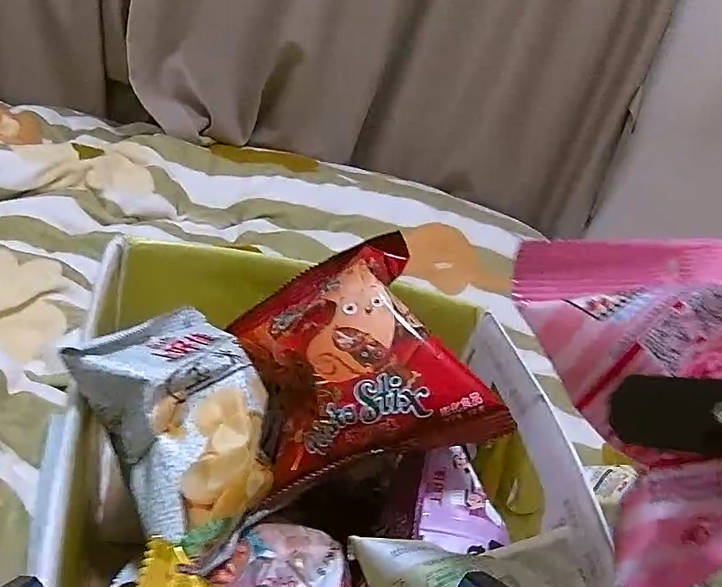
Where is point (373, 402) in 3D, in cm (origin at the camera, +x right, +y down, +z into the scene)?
(0.5, 4.5, 26.5)

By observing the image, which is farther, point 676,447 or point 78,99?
point 78,99

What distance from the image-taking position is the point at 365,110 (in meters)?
1.486

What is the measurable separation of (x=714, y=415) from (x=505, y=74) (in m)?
1.485

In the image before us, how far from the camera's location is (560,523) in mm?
315

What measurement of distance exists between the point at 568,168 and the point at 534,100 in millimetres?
224

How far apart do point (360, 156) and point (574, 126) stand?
57.0cm

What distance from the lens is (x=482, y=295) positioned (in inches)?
44.64

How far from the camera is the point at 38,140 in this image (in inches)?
41.63

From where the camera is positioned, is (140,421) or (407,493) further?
(407,493)

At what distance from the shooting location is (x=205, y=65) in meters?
1.287

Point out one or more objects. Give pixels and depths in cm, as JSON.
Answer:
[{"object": "green-lined white box", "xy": [177, 275], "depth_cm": 36.0}, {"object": "grey chip packet", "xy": [185, 431], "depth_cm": 23.1}, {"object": "red packet", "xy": [367, 380], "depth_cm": 27.0}, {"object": "pink packet", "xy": [685, 345], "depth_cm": 15.7}]

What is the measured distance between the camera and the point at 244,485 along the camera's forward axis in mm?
239

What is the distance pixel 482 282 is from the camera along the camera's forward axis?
116.9 cm

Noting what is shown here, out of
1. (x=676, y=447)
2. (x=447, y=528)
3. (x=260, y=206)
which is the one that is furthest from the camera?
(x=260, y=206)

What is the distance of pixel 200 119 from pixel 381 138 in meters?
0.463

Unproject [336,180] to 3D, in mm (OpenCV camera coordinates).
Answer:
(-43, -226, 1266)

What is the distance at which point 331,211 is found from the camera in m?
1.181
